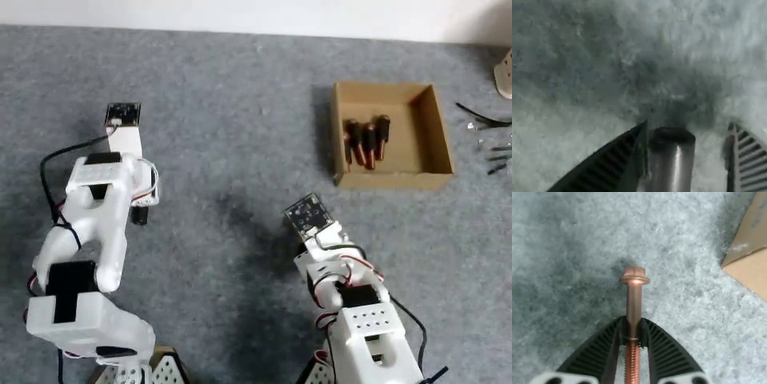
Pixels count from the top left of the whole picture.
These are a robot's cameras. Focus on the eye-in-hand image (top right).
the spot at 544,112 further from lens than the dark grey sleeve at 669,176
yes
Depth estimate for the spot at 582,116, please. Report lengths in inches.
around 5.3 in
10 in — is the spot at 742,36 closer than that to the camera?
yes
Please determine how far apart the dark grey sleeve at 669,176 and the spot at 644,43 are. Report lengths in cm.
around 4.9 cm
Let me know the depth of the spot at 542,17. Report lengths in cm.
around 12.8 cm
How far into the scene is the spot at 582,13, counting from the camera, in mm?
around 125 mm
